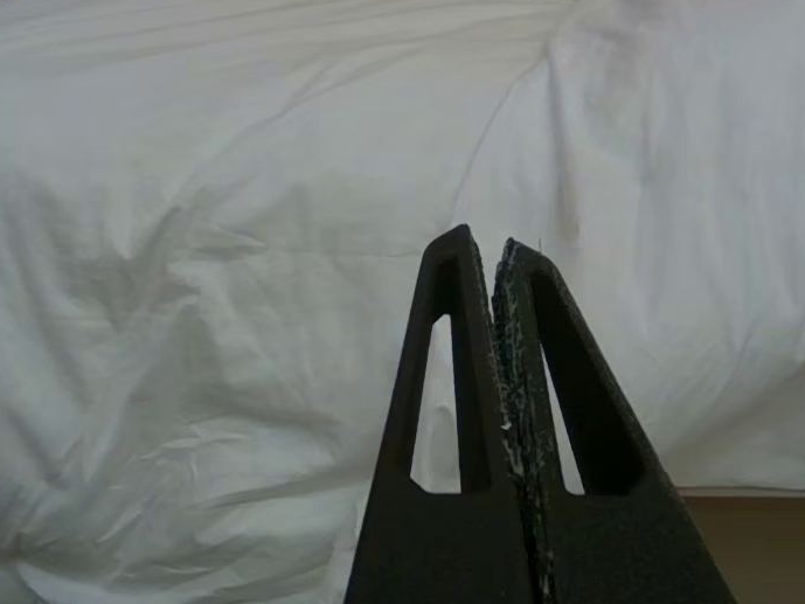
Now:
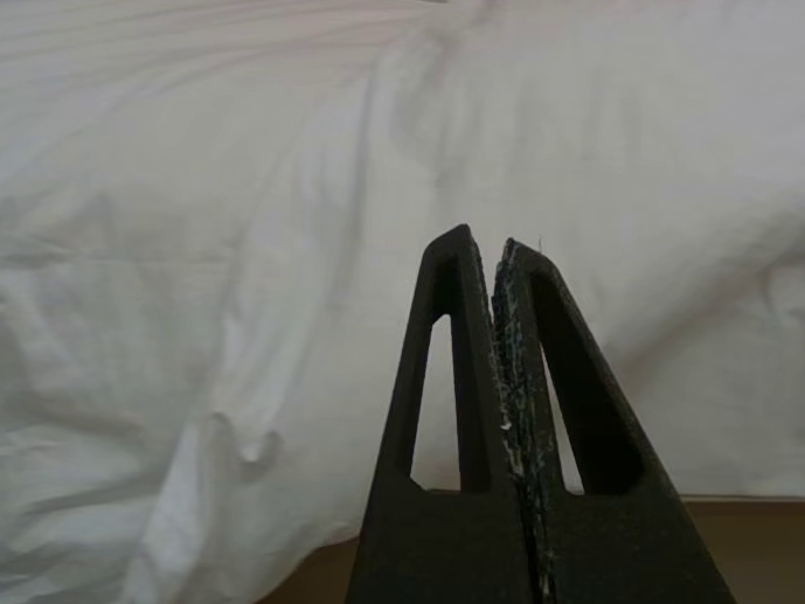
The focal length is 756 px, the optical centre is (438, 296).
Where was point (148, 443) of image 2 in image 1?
[343, 436]
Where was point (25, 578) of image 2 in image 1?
[208, 571]
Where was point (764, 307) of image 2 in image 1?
out of view
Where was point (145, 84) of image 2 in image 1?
[319, 76]
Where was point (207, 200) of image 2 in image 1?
[404, 193]
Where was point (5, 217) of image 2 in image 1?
[199, 208]
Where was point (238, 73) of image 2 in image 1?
[412, 66]
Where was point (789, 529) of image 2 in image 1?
out of view
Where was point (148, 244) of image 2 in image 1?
[346, 237]
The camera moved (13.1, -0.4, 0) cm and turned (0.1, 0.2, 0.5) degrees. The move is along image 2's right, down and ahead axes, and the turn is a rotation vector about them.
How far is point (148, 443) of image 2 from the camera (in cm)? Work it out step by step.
Match in image 1: (343, 436)
Lens distortion: small
With the camera's turn undone = (343, 436) rotated by (-0.1, -0.2, -0.5) degrees = (342, 438)
Disparity in x = 342 - 148 = 194 px
Pixels from centre = 342 - 438 = -96 px
Depth = (focal length * move right - pixels from centre * move ahead) / disparity = (756 * 13.1 - (-96) * 0) / 194 = (9903.6 - 0) / 194 = 9903.6 / 194 = 51.0 cm
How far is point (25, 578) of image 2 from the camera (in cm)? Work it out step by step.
Match in image 1: (208, 571)
Lens distortion: small
With the camera's turn undone = (208, 571) rotated by (-0.1, -0.2, -0.5) degrees = (207, 575)
Disparity in x = 207 - 25 = 182 px
Pixels from centre = 207 - 438 = -231 px
Depth = (focal length * move right - pixels from centre * move ahead) / disparity = (756 * 13.1 - (-231) * 0) / 182 = (9903.6 - 0) / 182 = 9903.6 / 182 = 54.4 cm
